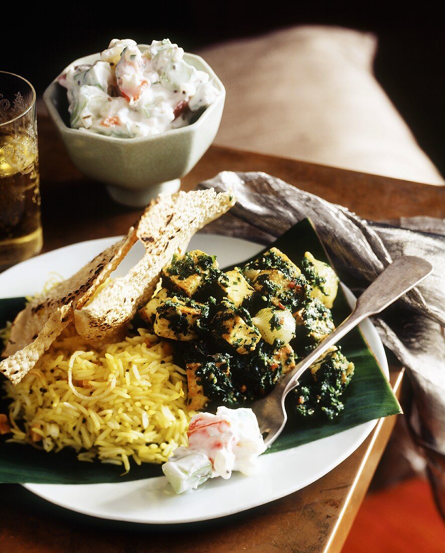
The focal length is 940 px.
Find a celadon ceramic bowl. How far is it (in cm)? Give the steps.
Position in the image: (141, 154)
Endpoints: (65, 144), (212, 141)
Apparent span = √((212 - 65)² + (144 - 141)²) = 147 px
Real span ≈ 10.7 cm
Depth = focal length × real span / apparent span = 940 × 10.7 / 147 = 68.4 cm
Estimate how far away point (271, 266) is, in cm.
61.2
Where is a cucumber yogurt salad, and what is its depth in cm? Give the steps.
Position in the image: (136, 90)
Endpoints: (69, 96), (212, 84)
Apparent span = √((212 - 69)² + (96 - 84)²) = 144 px
Real span ≈ 10.1 cm
Depth = focal length × real span / apparent span = 940 × 10.1 / 144 = 65.9 cm
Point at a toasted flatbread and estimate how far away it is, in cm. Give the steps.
Position in the image: (159, 253)
Endpoints: (86, 338), (210, 188)
Apparent span = √((210 - 86)² + (338 - 188)²) = 195 px
Real span ≈ 11.9 cm
Depth = focal length × real span / apparent span = 940 × 11.9 / 195 = 57.4 cm
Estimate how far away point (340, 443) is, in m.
0.543
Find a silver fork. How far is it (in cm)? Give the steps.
Position in the image: (361, 310)
Endpoints: (258, 425), (418, 257)
Apparent span = √((418 - 258)² + (425 - 257)²) = 232 px
Real span ≈ 15.0 cm
Depth = focal length × real span / apparent span = 940 × 15.0 / 232 = 60.8 cm
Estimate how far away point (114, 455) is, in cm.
54.8
